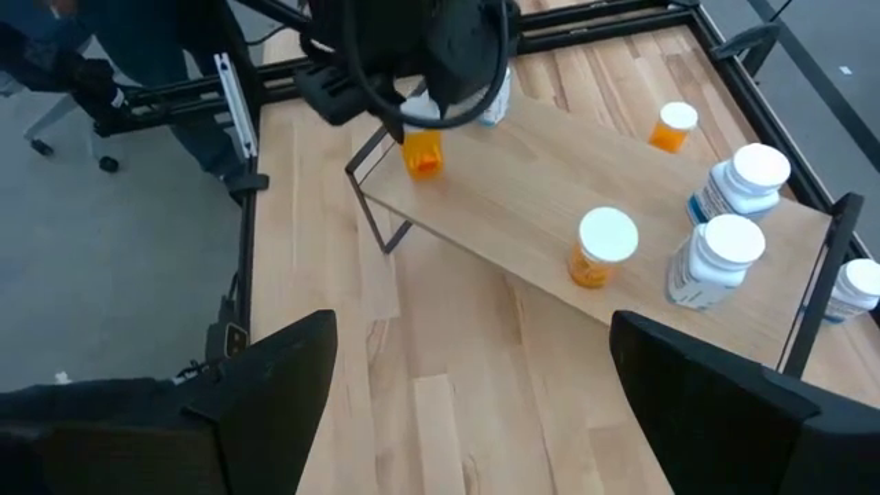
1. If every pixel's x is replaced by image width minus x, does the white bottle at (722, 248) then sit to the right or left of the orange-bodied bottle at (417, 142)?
Left.
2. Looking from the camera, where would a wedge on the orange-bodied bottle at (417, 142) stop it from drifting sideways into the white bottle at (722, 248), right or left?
Right.
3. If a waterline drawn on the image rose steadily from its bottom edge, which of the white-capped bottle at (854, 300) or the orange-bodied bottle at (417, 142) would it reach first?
The white-capped bottle.
